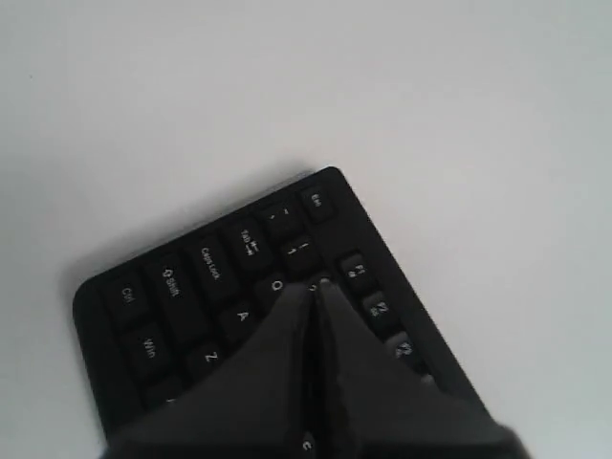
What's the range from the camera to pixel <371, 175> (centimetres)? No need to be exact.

26

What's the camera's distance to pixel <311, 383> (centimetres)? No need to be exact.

11

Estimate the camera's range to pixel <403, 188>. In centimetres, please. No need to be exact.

25

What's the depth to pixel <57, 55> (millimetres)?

271

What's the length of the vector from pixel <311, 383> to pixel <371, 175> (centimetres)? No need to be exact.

16

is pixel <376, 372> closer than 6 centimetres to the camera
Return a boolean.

false

